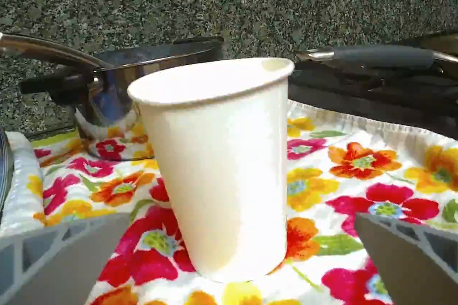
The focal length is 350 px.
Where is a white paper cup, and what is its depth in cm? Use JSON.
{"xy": [213, 117], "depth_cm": 14.3}
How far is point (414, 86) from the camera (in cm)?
42.1
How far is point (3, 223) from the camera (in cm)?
25.1
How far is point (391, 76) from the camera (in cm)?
47.6
